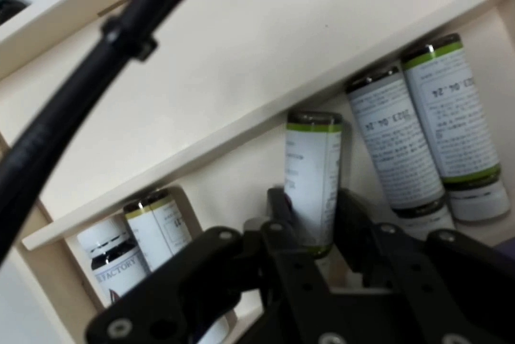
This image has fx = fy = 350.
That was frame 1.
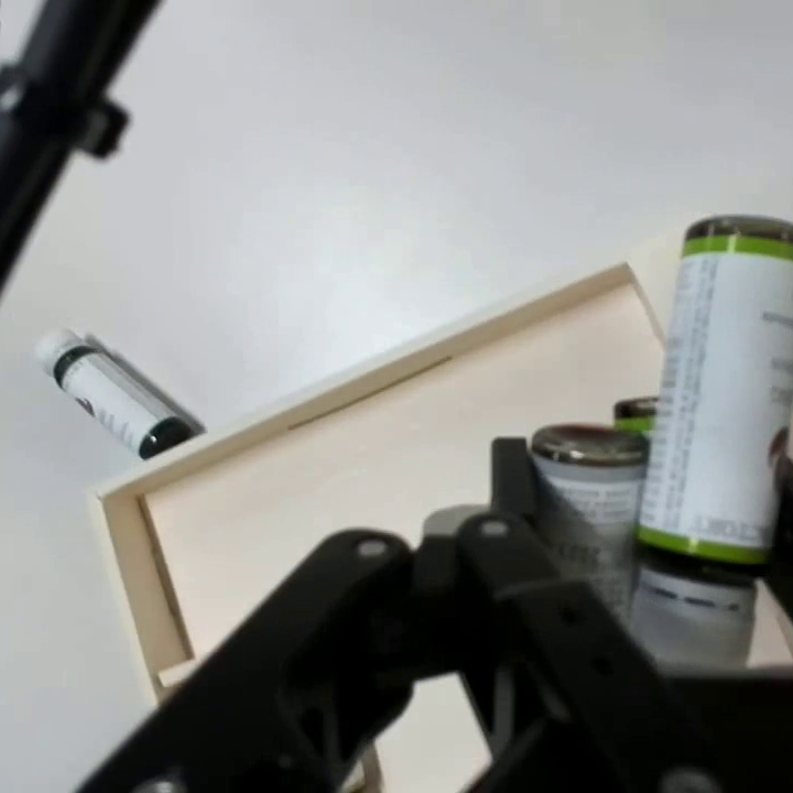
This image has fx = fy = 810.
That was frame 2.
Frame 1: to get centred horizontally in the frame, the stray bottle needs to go left.
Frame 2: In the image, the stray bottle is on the left.
